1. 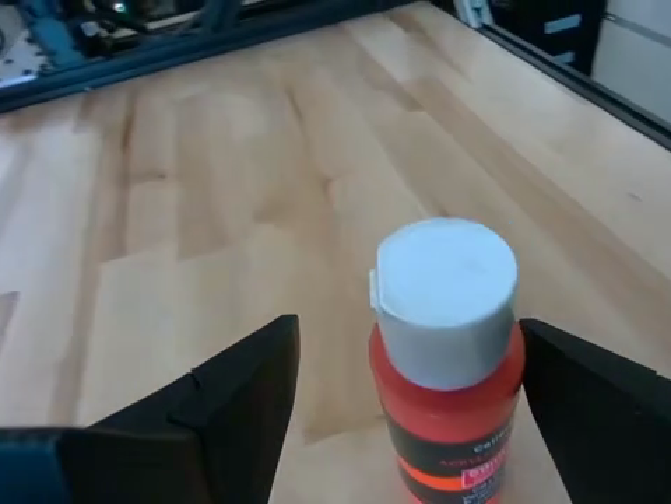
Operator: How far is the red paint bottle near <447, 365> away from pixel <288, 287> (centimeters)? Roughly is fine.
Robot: About 15 cm apart.
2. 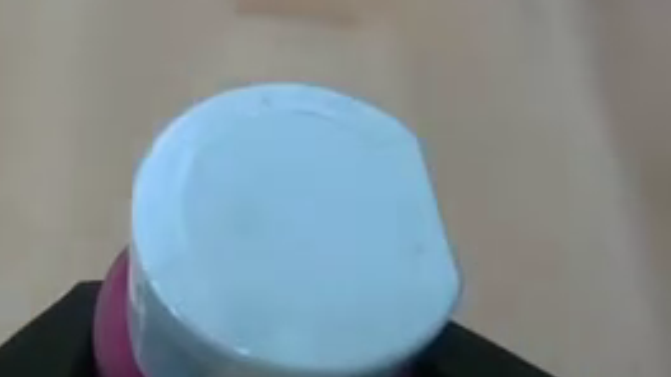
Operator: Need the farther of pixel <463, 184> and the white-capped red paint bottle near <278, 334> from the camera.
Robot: Pixel <463, 184> is further.
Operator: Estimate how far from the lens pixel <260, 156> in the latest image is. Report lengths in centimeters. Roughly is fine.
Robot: About 7 cm.
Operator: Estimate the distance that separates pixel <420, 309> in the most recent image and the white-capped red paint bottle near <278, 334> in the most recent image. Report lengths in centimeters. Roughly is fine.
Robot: Estimated: 1 cm.
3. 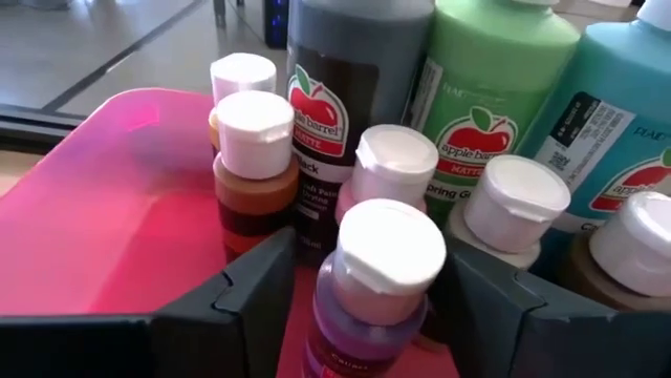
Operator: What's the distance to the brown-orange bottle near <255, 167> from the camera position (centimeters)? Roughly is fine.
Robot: I'd say 12 cm.
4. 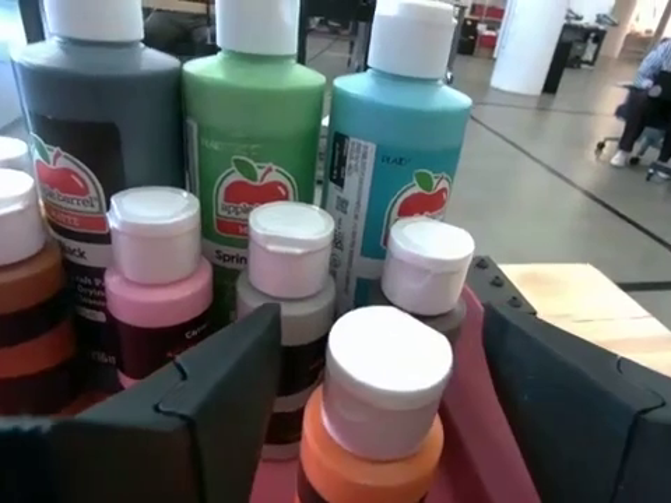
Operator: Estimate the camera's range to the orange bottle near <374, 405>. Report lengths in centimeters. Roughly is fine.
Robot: I'd estimate 9 cm.
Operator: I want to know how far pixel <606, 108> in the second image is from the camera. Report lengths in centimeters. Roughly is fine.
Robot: It's about 22 cm away.
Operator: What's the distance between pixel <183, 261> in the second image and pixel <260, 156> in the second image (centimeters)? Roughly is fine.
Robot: ~1 cm
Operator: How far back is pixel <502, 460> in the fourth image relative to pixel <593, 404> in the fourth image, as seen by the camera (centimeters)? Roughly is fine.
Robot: 8 cm farther.
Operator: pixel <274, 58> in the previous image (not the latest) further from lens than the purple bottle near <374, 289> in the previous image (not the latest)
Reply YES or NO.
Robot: YES
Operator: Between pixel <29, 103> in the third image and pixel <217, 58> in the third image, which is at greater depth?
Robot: pixel <217, 58> in the third image
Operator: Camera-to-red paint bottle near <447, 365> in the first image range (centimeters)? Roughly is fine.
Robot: The camera is 8 cm from the red paint bottle near <447, 365> in the first image.
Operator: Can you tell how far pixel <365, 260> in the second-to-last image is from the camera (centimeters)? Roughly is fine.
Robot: It's about 7 cm away.
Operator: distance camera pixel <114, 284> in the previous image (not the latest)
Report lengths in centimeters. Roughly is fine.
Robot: The depth is 17 cm.
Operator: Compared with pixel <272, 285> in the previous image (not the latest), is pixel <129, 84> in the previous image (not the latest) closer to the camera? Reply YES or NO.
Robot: NO
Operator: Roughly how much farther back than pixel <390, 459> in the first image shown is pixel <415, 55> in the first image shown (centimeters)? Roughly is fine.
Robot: 23 cm, approximately.
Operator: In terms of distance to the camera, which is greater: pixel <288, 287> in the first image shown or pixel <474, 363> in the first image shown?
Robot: Looks like pixel <288, 287> in the first image shown.
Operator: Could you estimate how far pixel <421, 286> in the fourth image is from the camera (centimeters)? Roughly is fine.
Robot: 13 cm or so.
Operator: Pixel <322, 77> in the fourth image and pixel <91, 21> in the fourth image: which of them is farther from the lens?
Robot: That's pixel <322, 77> in the fourth image.
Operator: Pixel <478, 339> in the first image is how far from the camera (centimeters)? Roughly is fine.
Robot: 8 cm or so.
